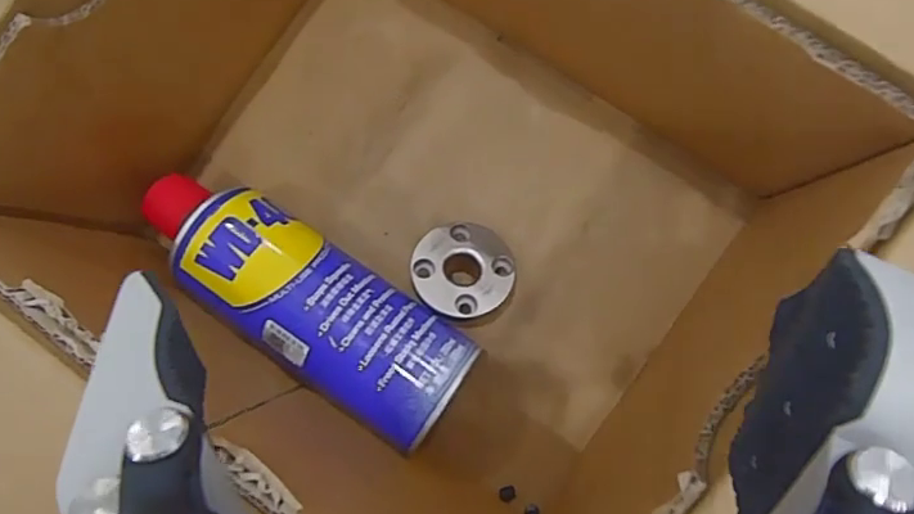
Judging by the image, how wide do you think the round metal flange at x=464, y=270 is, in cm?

5.6 centimetres.

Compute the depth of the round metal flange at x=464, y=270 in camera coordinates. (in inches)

13.4 inches.

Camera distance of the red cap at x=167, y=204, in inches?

12.4 inches.

